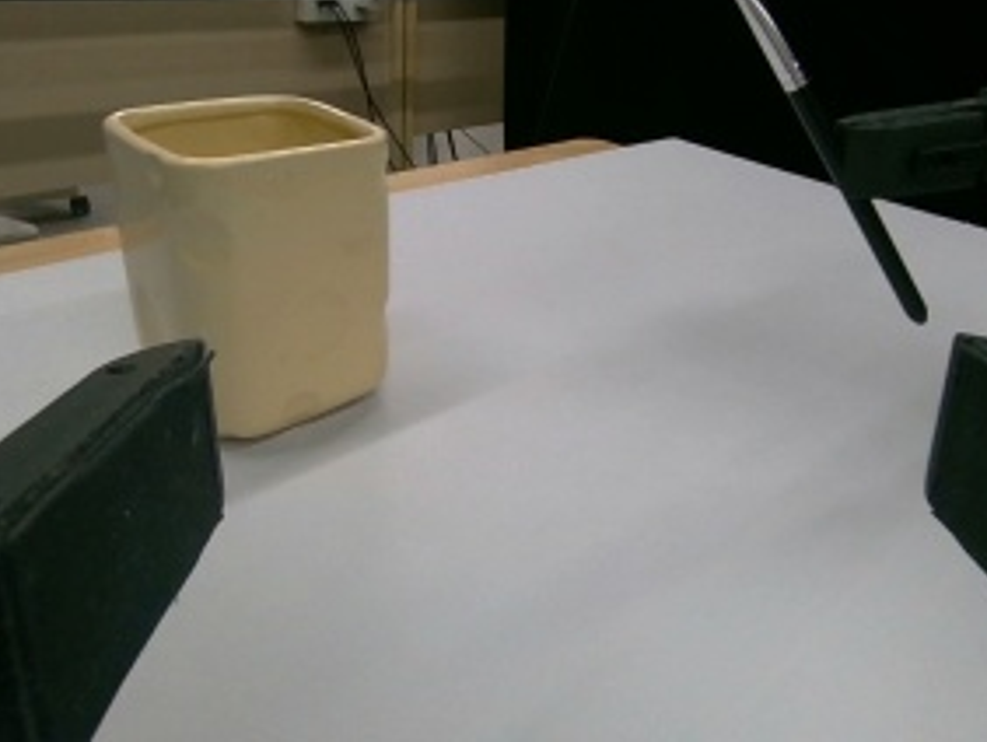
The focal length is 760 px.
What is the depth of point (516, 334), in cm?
37.8
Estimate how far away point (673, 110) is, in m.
1.612
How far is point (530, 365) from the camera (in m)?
0.351
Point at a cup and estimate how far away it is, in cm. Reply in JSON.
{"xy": [250, 173], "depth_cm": 23.9}
